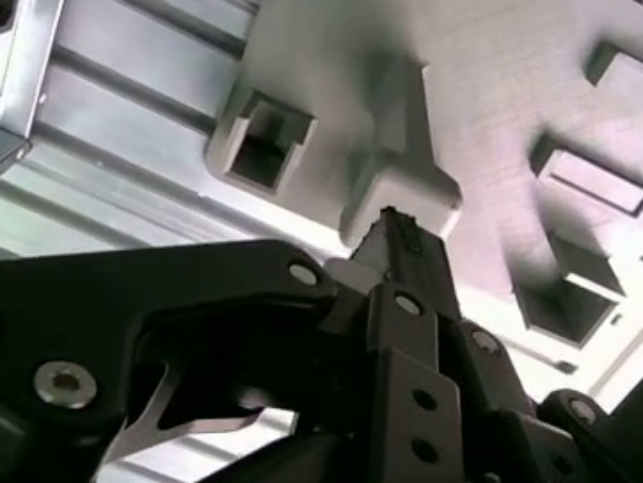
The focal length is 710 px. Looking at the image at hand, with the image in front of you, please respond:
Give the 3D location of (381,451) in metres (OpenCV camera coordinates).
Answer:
(0.007, 0.025, 0.081)

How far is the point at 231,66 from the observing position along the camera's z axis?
1.084ft

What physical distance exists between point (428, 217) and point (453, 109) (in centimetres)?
13.9

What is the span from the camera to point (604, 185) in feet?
1.07

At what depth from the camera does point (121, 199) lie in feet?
1.20

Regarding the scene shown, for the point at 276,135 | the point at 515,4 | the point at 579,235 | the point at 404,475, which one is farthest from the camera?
the point at 579,235

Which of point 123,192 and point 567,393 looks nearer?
point 567,393

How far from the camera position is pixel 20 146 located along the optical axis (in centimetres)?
33.8

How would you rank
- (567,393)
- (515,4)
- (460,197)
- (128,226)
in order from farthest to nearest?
(128,226), (515,4), (460,197), (567,393)

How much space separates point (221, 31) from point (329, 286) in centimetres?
23.1

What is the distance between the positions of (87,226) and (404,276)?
0.27 meters

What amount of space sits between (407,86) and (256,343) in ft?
0.61

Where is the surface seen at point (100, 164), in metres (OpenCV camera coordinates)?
(-0.109, -0.038, 0.358)

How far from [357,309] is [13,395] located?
0.07 m

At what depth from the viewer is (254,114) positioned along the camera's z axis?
0.32m

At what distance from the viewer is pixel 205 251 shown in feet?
0.39

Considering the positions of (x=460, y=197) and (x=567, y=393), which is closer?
(x=567, y=393)

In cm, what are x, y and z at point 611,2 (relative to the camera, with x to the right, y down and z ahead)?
(12.2, -10.0, 29.8)

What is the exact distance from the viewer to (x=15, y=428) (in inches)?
2.75

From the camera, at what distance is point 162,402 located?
0.10m

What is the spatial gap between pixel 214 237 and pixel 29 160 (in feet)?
0.32

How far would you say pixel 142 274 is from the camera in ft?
0.33

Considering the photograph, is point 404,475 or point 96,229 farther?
point 96,229
